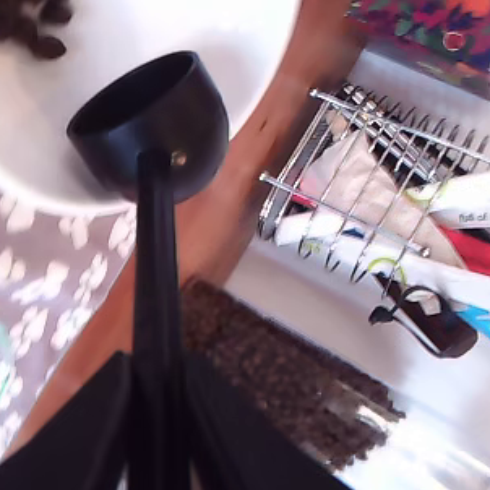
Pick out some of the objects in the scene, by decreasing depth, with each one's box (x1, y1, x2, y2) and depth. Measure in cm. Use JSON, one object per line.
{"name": "brown kibble", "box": [31, 36, 67, 60], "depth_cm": 22.4}
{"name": "brown kibble", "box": [13, 15, 39, 47], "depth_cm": 21.7}

